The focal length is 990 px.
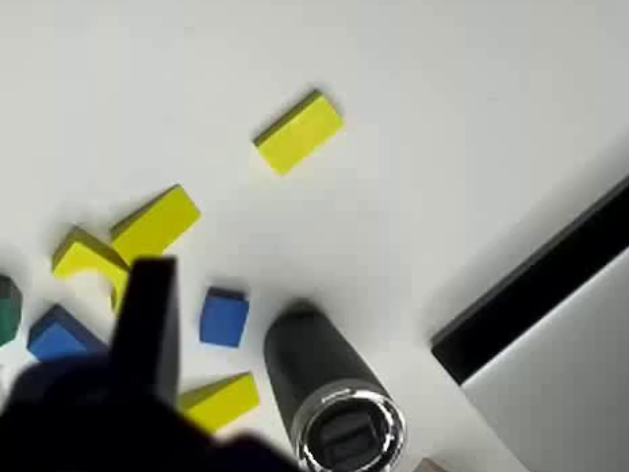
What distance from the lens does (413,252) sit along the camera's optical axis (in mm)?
731

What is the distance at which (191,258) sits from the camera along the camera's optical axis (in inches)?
27.18

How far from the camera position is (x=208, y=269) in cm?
69.6

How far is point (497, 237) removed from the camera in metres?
0.743

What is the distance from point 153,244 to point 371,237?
157mm

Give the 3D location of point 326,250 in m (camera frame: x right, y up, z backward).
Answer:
(0.008, -0.010, -0.714)

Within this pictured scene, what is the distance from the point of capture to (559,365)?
31.62 inches

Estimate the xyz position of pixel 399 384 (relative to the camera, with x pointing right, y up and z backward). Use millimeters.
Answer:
(63, -112, -764)

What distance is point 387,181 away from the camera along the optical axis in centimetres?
70.7

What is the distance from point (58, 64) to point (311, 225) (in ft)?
0.681

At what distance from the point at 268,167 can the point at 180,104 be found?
7.6 cm

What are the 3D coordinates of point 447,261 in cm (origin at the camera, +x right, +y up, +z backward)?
(9.7, -1.8, -74.0)

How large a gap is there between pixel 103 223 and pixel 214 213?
0.250 ft

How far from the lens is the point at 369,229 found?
2.352 feet

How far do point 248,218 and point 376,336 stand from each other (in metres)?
0.138

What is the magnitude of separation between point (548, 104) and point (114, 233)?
0.321 metres

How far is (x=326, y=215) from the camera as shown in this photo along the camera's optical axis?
70.5cm

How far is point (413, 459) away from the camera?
788 millimetres
